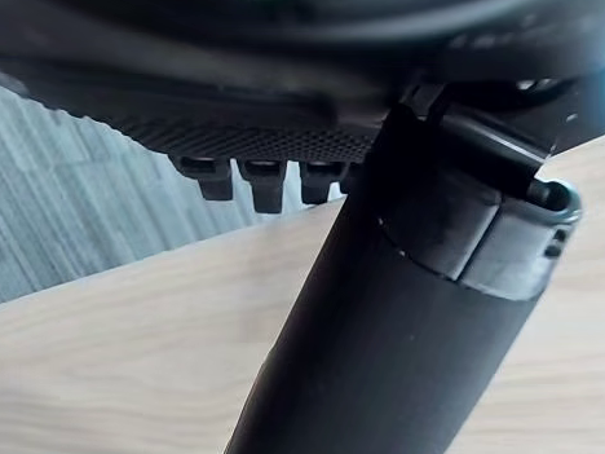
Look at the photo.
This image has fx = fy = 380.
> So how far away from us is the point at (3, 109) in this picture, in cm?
75.3 centimetres
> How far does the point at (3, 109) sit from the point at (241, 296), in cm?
74.0 centimetres
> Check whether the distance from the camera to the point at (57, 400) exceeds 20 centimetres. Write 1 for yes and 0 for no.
1
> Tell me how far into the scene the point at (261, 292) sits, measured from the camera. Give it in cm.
24.9 centimetres
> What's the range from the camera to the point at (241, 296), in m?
0.258 metres
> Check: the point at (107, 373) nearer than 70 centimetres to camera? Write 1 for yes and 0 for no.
1
